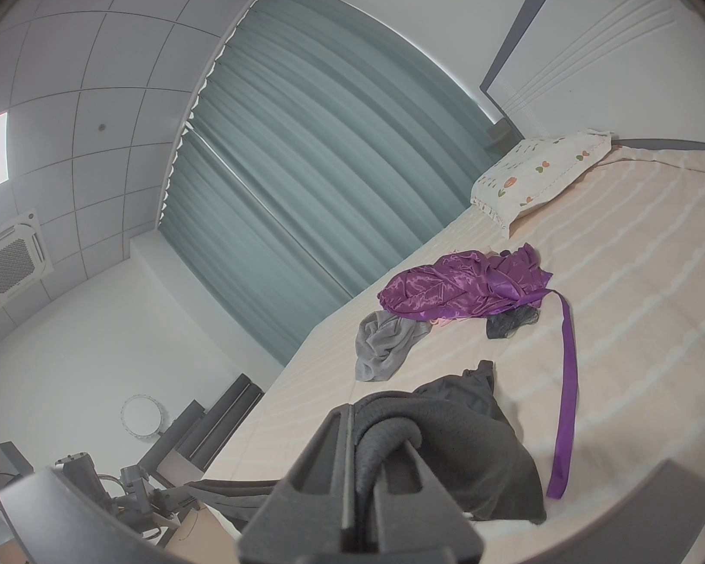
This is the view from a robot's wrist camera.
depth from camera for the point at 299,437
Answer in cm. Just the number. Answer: 54.3
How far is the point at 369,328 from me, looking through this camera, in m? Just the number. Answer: 0.552
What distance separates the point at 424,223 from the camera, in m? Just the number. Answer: 1.545
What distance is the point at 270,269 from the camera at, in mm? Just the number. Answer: 2179
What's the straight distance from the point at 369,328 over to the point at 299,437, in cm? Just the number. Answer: 37.7
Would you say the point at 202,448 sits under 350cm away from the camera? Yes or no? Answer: Yes
